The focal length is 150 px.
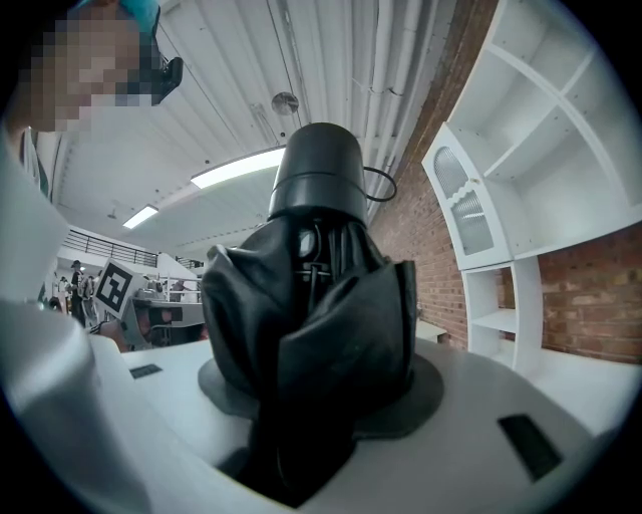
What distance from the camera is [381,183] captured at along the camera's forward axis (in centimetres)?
183.4

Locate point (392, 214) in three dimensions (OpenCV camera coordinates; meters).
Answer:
(1.003, -0.548, 1.999)

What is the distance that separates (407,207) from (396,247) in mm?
662

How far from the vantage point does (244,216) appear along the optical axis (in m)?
3.054

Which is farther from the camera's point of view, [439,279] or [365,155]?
[365,155]

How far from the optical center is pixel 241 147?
1.436 m

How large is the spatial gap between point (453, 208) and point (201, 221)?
13.423 ft

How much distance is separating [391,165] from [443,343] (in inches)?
76.56

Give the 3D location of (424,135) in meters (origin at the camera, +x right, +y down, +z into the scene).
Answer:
(0.862, -0.990, 0.927)

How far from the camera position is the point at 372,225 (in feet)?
10.128

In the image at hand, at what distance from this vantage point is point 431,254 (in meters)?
1.230

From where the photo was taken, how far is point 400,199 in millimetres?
1667

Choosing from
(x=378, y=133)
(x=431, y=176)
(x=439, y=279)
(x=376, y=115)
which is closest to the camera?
(x=431, y=176)

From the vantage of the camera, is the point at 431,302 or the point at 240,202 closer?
the point at 431,302

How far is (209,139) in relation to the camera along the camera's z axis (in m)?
1.196

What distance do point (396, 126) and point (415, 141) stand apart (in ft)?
0.781

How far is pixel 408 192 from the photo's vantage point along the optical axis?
4.772 feet
